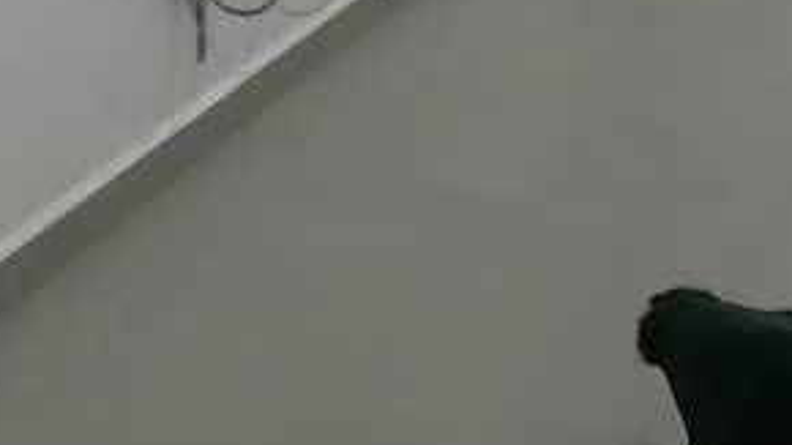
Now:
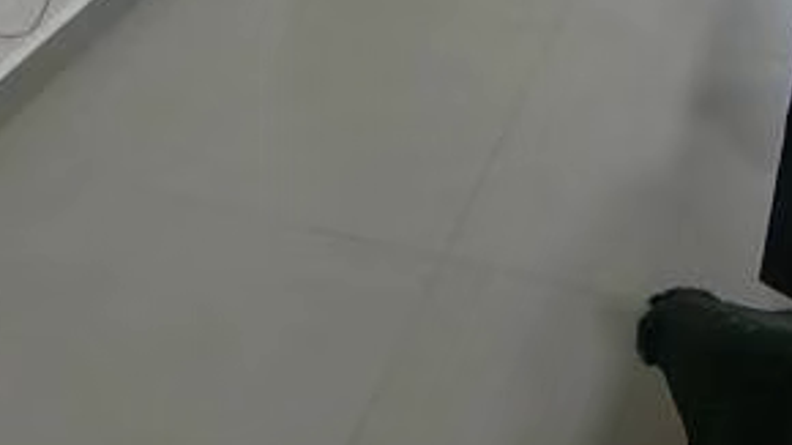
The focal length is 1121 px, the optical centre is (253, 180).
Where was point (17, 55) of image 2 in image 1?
[300, 33]
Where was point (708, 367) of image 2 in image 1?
on the gripper
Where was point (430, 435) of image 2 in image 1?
out of view
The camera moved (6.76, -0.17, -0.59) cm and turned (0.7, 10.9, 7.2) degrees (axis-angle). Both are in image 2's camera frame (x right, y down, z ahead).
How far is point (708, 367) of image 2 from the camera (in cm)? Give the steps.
In image 1: it moves with the camera, so can't triangulate
Depth by eye ≈ 9.8 cm
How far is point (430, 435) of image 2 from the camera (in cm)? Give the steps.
In image 1: out of view, so can't triangulate
Depth by eye ≈ 102.6 cm
